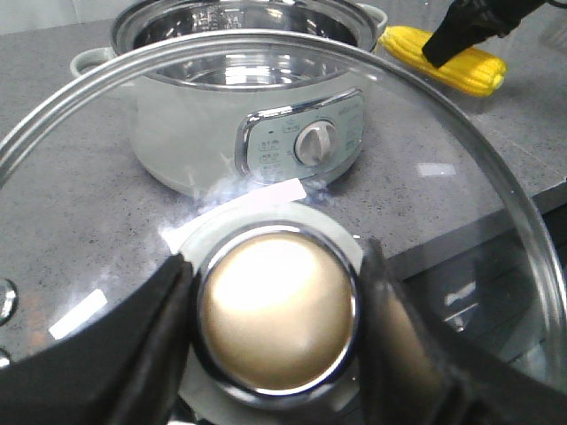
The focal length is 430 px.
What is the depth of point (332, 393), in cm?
10.7
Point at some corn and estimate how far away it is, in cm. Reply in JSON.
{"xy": [475, 71], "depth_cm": 50.7}
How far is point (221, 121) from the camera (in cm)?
33.4
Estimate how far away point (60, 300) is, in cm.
33.6
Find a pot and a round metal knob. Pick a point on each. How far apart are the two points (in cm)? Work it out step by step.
Pot: at (292, 123), depth: about 34.3 cm
Round metal knob: at (317, 142), depth: about 36.3 cm
Gap in the image plane: about 2.4 cm
Depth gap = 36.3 - 34.3 = 2.0 cm
Straight-line distance = sqrt(gap in the image plane^2 + depth gap^2) = sqrt(2.4^2 + 2.0^2) = 3.1 cm
